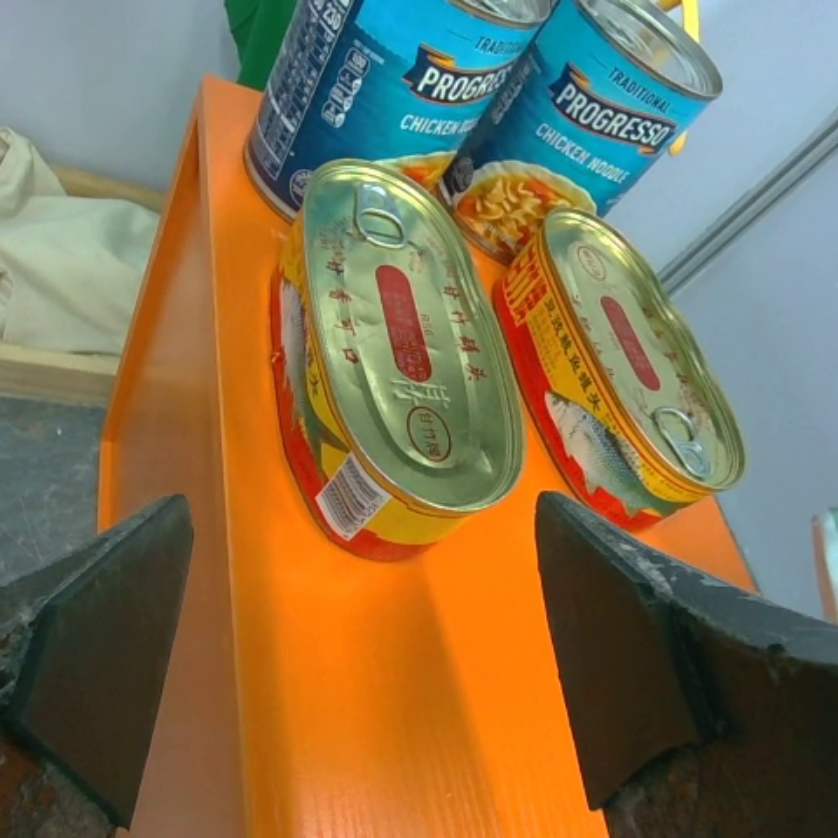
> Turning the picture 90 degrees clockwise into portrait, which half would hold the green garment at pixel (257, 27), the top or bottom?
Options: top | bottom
top
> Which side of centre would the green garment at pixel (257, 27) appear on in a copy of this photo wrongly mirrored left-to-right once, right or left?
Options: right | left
right
